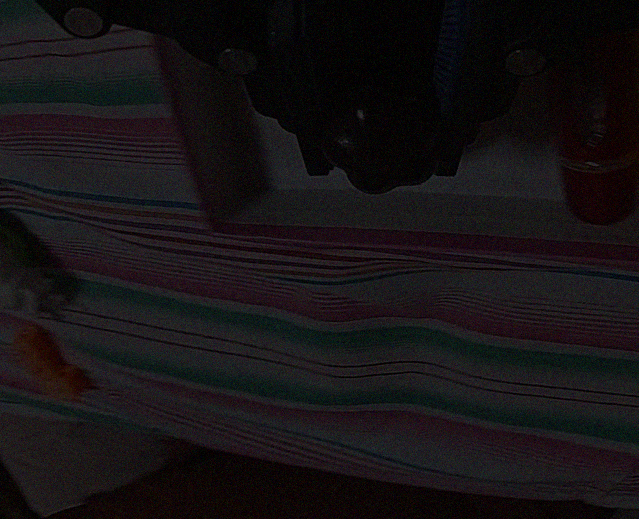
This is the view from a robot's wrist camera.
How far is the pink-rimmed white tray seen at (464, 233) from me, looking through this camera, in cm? 16.2 centimetres
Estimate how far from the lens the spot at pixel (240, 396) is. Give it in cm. 29.4 centimetres
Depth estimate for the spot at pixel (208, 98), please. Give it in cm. 17.1 centimetres
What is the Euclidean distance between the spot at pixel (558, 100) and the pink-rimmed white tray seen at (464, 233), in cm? 5.3 centimetres
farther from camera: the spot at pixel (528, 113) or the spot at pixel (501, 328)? The spot at pixel (501, 328)
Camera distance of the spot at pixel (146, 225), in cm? 23.7 centimetres
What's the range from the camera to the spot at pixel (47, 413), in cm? 45.8 centimetres
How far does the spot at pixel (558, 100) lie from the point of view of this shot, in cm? 13.0 centimetres
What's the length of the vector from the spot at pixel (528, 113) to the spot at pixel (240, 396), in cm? 22.2 centimetres
